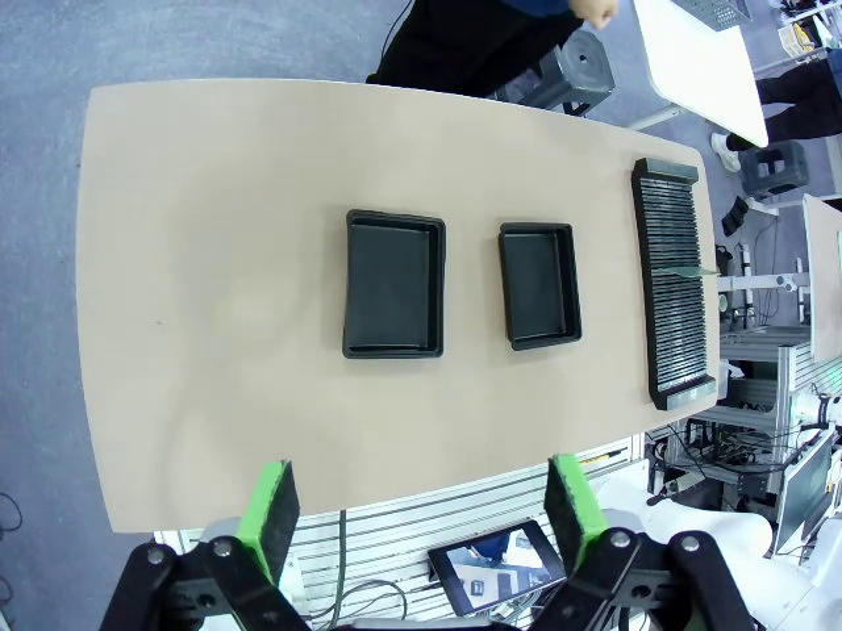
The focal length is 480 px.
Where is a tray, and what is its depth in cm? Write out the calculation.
Position in the image: (396, 250)
Opposite edges: (347, 284), (442, 285)
Size in pixels = sqrt((442 - 347)^2 + (285 - 284)^2) = 95 px
Physical size: about 13.0 cm
Depth = focal length * physical size / size in pixels = 480 * 13.0 / 95 = 65.7 cm
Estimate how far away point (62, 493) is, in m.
1.129
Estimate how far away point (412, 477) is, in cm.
66.1
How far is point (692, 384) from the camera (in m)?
0.856
